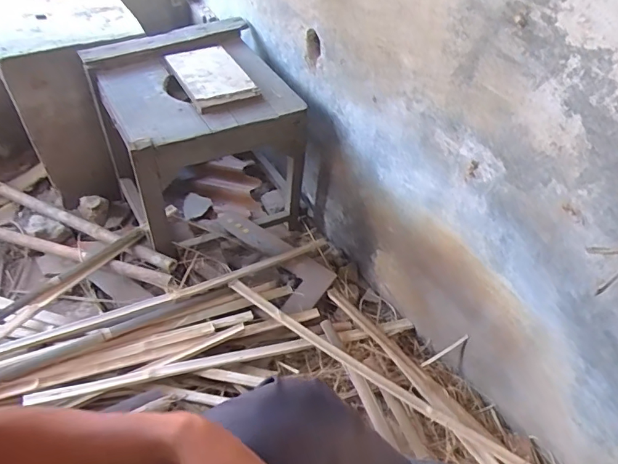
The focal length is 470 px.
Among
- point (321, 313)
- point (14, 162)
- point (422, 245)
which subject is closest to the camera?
point (422, 245)

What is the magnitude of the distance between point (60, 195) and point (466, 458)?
1318 millimetres

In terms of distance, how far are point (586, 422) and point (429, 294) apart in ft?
1.301

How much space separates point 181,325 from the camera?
3.527 ft

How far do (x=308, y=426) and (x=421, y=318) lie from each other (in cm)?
75.9

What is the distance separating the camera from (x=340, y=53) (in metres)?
1.007

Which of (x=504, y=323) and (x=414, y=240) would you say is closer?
(x=504, y=323)

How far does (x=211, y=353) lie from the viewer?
1.041m

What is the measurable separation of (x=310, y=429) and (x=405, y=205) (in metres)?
0.670

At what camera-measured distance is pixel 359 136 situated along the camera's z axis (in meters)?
1.059

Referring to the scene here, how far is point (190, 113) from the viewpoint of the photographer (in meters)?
1.050

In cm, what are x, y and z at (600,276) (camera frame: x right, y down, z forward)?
(42.3, 6.5, 67.8)

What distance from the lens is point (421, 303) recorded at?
1.135 meters

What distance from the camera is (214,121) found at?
3.416 ft

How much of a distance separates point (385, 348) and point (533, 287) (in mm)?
406

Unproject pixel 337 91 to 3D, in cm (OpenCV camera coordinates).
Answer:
(6.5, -31.9, 106.3)

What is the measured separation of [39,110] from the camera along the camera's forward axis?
1.280 meters

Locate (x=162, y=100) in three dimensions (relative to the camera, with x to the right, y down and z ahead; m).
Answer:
(-0.346, -0.310, 1.099)

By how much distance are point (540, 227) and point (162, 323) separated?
2.638 ft

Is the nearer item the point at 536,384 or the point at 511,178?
the point at 511,178

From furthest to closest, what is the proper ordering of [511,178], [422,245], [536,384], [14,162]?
[14,162] > [422,245] > [536,384] > [511,178]

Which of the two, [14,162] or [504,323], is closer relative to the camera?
[504,323]

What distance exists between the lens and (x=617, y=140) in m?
0.582
